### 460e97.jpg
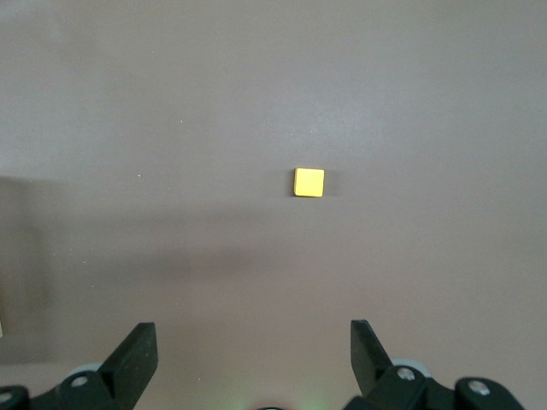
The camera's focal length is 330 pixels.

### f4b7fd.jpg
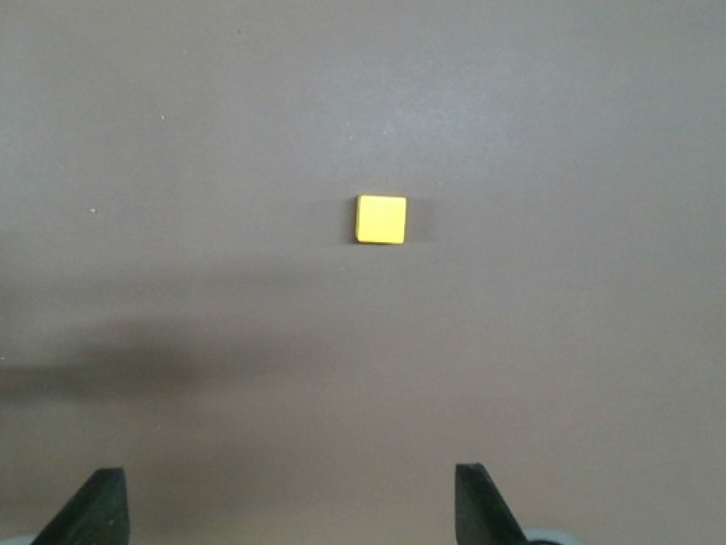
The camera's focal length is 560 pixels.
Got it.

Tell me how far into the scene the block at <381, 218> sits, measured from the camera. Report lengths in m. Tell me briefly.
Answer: It's 0.617 m away.
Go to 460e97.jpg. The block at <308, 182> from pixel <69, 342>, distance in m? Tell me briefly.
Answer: About 0.617 m.
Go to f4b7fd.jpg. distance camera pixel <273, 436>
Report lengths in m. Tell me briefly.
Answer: It's about 0.690 m away.
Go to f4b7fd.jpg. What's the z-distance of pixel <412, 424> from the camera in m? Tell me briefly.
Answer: Pixel <412, 424> sits about 0.698 m away.
